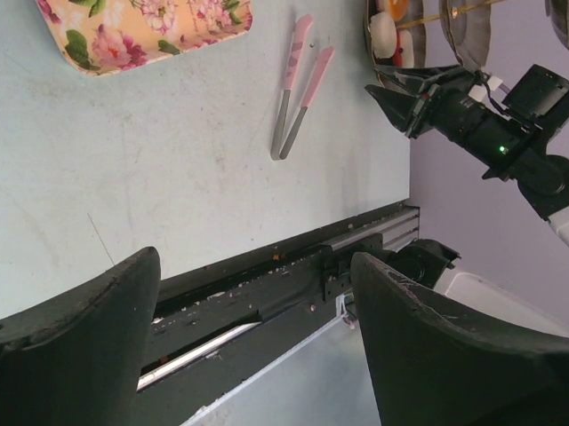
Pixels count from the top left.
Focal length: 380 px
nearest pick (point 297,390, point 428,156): point 297,390
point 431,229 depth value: 87.9 cm
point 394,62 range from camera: 64.2 cm
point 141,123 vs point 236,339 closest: point 141,123
